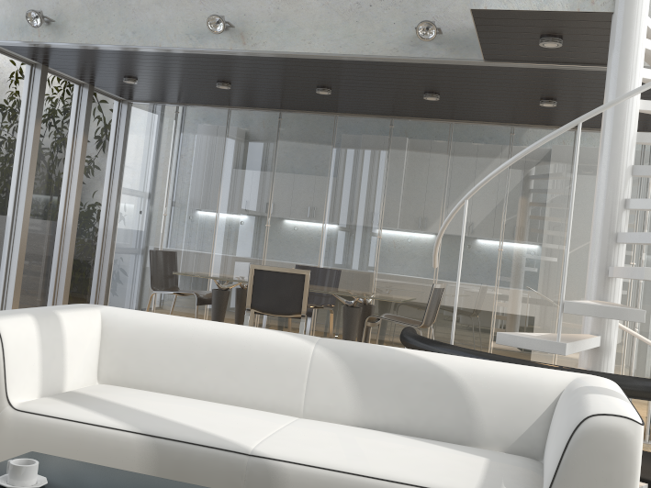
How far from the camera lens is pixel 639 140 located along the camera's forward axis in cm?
477

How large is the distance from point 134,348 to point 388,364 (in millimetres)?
1200

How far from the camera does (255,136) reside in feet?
31.5

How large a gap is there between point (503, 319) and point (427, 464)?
603cm

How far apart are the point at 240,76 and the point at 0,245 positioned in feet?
9.73

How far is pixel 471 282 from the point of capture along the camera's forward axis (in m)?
8.91

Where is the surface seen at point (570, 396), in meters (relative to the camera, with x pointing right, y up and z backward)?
(0.92, -0.58, -3.12)

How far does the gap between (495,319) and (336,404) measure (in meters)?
5.56

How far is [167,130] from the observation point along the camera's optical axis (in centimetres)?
989

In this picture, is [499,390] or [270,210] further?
[270,210]

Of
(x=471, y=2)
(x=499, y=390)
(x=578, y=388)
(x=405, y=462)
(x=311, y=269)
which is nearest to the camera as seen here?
(x=405, y=462)

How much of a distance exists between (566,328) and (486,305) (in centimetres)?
85

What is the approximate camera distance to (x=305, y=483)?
2862 mm

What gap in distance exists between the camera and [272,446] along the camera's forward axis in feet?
9.86

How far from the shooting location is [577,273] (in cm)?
867

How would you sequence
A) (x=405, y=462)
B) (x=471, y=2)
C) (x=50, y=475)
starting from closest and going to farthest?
1. (x=50, y=475)
2. (x=405, y=462)
3. (x=471, y=2)

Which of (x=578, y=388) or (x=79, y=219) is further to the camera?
(x=79, y=219)

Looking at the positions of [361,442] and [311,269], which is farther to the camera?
[311,269]

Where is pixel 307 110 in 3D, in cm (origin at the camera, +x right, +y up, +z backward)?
(-21, 154, -936)

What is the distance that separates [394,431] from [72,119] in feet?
22.4

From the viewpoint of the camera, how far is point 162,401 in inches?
139

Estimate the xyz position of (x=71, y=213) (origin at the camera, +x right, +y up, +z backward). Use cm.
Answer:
(-288, 35, -916)

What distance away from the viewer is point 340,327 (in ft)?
30.4
